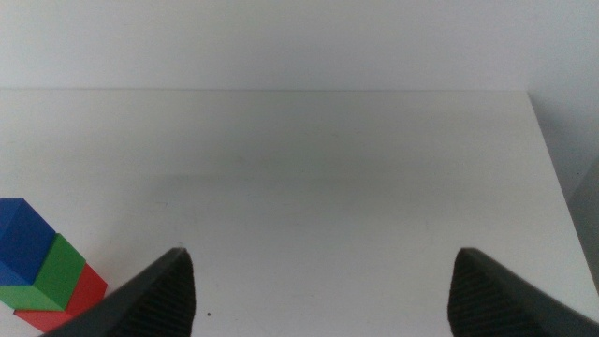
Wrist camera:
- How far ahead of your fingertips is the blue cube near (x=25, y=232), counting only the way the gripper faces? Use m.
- 0.191 meters
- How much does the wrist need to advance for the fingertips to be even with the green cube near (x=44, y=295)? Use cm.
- 18.7 centimeters
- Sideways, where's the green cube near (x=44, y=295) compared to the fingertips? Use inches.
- left by 8.5 inches
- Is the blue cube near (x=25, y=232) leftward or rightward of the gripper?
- left
